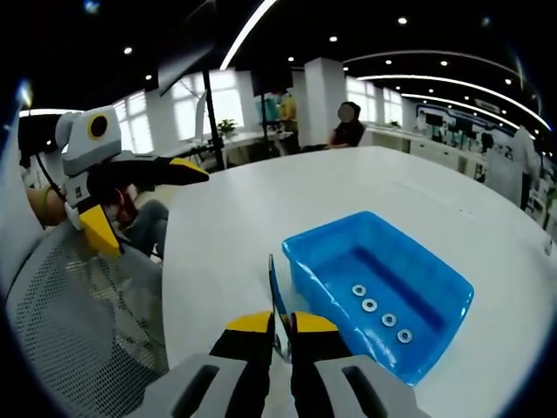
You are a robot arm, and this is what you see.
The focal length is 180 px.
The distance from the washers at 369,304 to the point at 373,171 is 0.50 metres.
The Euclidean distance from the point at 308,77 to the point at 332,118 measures 1.21 metres.
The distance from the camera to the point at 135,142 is 2.78 metres.
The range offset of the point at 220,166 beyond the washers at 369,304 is 0.76 metres.
